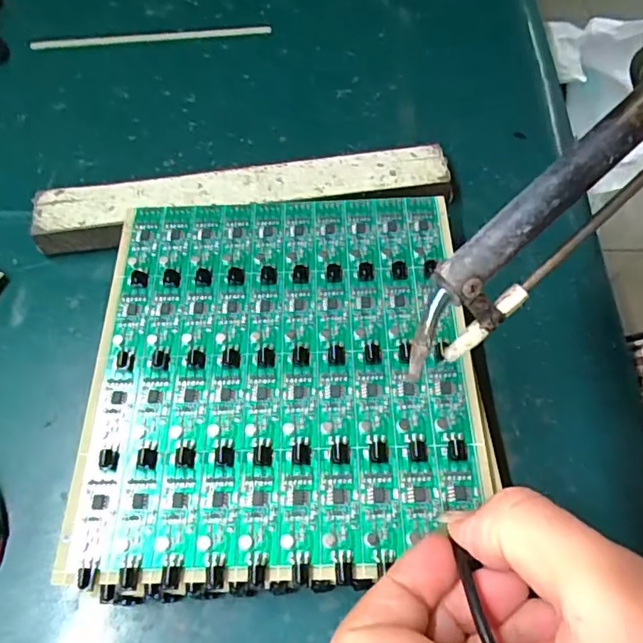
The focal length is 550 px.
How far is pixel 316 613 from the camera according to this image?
188mm

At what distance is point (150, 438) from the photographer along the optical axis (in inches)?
7.67

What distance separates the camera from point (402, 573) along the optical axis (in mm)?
154

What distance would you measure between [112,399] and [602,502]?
7.23 inches

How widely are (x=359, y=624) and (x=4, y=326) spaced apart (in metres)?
0.204

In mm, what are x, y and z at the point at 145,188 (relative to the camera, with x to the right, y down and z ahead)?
(-84, -63, 262)

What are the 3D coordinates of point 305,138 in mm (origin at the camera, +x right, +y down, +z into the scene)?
(-9, -101, 302)

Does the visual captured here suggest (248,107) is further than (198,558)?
Yes

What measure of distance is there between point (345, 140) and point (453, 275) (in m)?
0.170

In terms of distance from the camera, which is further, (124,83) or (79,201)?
(124,83)

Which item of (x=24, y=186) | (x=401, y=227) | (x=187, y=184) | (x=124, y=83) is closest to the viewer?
(x=401, y=227)

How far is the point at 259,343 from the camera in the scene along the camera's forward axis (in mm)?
213

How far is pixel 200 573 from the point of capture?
17.3 cm

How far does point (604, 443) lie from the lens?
21.5 centimetres

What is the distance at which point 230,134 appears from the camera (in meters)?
0.303

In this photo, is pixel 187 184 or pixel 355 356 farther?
pixel 187 184

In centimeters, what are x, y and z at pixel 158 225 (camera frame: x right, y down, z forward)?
(-7.2, -4.3, 24.3)

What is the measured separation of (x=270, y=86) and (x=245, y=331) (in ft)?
0.578

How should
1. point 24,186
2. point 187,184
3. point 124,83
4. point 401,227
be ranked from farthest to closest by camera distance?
point 124,83, point 24,186, point 187,184, point 401,227

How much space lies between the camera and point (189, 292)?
0.225m

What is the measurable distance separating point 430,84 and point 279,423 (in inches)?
8.76

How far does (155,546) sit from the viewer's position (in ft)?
0.578

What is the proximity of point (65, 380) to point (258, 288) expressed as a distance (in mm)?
92
